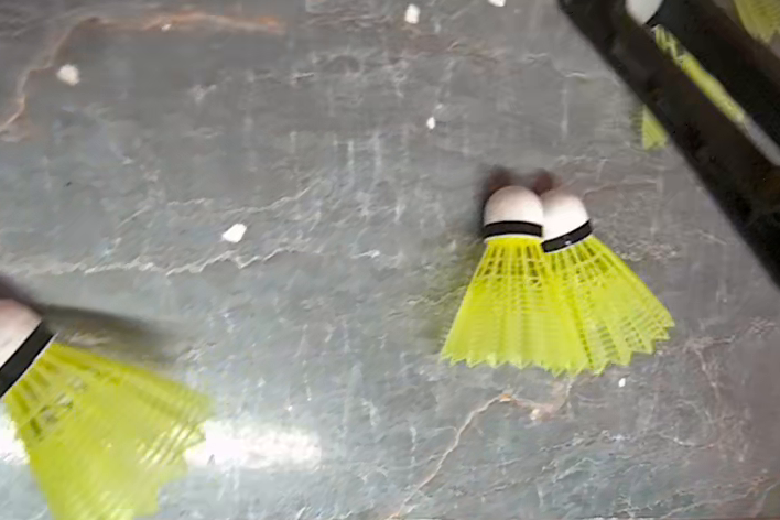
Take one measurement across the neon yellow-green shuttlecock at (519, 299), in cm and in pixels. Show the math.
Real span ~ 7.5 cm
Endpoints: (513, 365), (530, 190)
Apparent span = sqrt((530 - 513)**2 + (365 - 190)**2) = 176 px
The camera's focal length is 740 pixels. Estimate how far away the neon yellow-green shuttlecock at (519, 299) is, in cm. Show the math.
Depth = focal length * real span / apparent span = 740 * 7.5 / 176 = 31.5 cm
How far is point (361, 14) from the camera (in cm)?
30.1
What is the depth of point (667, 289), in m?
0.432
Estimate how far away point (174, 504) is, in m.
0.293
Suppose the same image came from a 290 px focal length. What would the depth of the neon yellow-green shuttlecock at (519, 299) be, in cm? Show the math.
Depth = focal length * real span / apparent span = 290 * 7.5 / 176 = 12.4 cm
